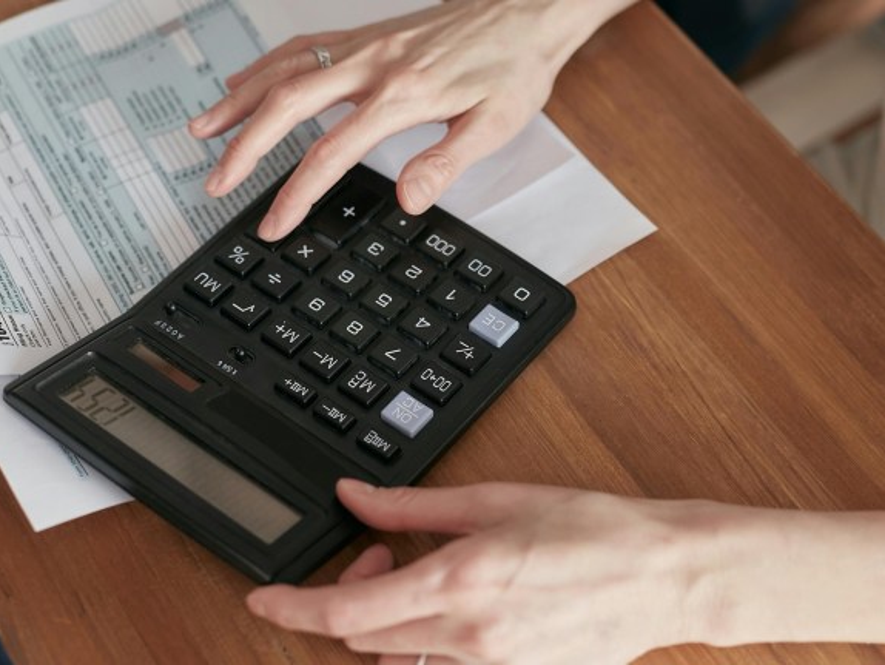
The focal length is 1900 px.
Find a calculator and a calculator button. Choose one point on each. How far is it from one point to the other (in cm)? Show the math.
Calculator: at (296, 369), depth ≈ 90.3 cm
Calculator button: at (344, 213), depth ≈ 95.7 cm
Difference in the image plane ≈ 7.9 cm
Depth difference = 95.7 − 90.3 = 5.4 cm
Straight-line distance = √(difference in the image plane² + depth difference²) = √(7.9² + 5.4²) = 9.6 cm
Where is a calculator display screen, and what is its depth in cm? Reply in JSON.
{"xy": [179, 457], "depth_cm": 87.3}
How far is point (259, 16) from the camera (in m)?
1.081
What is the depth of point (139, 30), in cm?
106.5
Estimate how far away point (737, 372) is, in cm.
94.0
